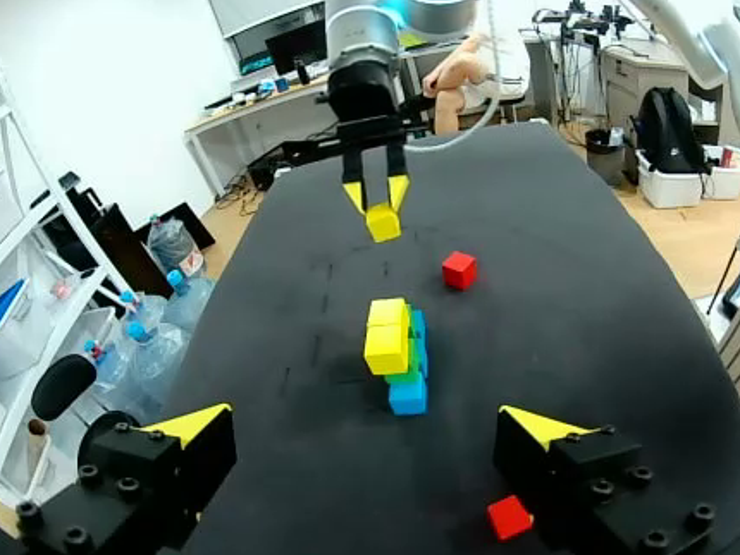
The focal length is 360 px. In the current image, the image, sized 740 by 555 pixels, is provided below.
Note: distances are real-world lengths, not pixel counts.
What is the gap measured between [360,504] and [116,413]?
1093 millimetres

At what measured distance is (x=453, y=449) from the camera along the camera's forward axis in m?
0.293

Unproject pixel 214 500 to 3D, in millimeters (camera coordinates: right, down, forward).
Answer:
(-160, 232, 299)

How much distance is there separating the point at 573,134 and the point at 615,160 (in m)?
0.800

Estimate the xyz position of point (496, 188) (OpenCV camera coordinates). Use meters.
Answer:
(0.218, -0.154, 0.584)

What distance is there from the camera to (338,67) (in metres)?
0.387

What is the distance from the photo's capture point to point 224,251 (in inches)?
88.81

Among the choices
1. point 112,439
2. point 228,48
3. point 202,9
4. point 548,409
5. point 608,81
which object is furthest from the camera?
point 228,48

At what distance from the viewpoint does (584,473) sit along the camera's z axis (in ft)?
0.184

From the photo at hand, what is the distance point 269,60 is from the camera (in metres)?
2.877

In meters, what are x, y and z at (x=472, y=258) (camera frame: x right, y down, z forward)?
(0.124, -0.023, 0.428)

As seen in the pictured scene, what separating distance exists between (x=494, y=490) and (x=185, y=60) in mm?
3346

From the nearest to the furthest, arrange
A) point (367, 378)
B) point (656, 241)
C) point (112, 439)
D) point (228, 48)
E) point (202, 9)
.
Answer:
point (112, 439), point (367, 378), point (656, 241), point (202, 9), point (228, 48)

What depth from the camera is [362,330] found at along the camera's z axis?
0.432 meters

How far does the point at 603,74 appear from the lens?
5.220 feet

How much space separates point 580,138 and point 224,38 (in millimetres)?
3293

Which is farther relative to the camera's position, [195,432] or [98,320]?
[98,320]

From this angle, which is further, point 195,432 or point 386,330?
point 386,330

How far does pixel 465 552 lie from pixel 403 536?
0.054 metres

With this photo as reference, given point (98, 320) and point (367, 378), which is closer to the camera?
point (367, 378)

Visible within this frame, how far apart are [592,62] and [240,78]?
10.066 ft

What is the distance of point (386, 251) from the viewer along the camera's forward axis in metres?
0.533

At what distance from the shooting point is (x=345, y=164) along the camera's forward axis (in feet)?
1.324
